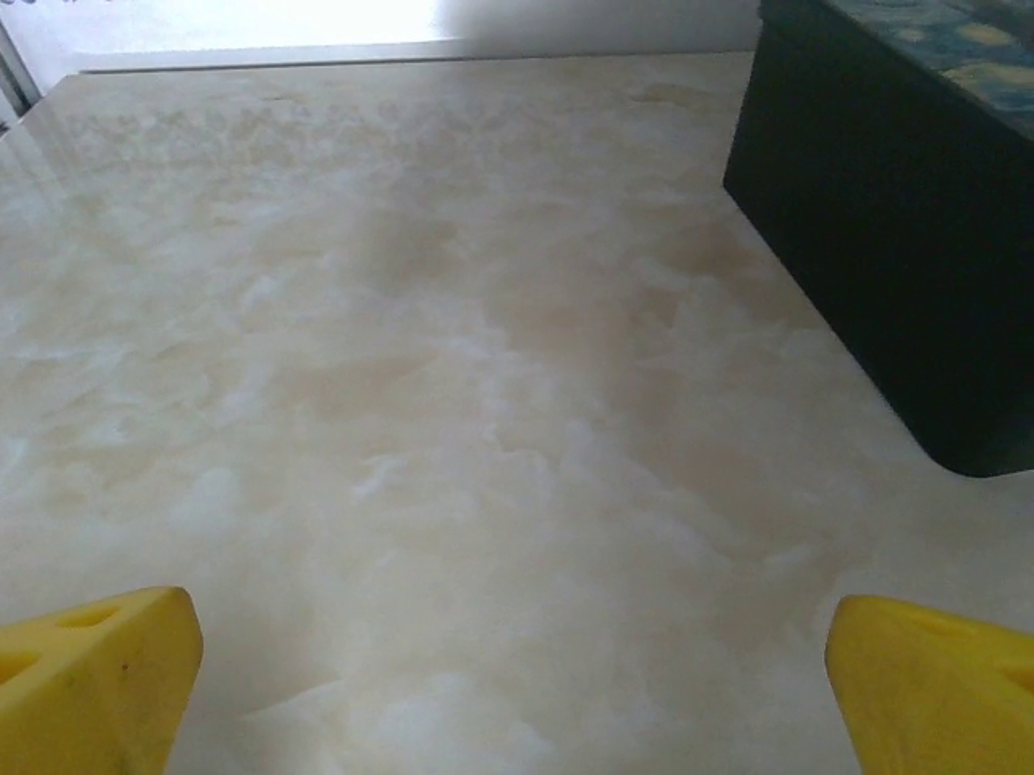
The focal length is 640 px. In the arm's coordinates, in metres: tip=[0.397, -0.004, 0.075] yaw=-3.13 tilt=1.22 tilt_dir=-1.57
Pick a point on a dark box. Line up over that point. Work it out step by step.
Dark box: pixel (905, 226)
Spot straight below the gripper: (514, 744)
Gap right in the picture ≈ 0.114 m
Gap up in the picture ≈ 0.125 m
Picture right, in the arm's axes = (cos(yaw), sin(yaw)) = (cos(-3.13), sin(-3.13)) = (-1.000, -0.012)
Picture up, in the arm's axes = (-sin(yaw), cos(yaw)) = (0.012, -1.000)
Move = gap right × picture right + gap up × picture up = 0.114 × (-1.000, -0.012) + 0.125 × (0.012, -1.000) = (-0.113, -0.126) m
Target = tip + move = (0.397, -0.004) + (-0.113, -0.126) = (0.284, -0.130) m
Length of the move = √((-0.113)² + (-0.126)²) = 0.169 m
Lined up before the move (within 0.02 m)? 0.169 ≥ 0.02, so no
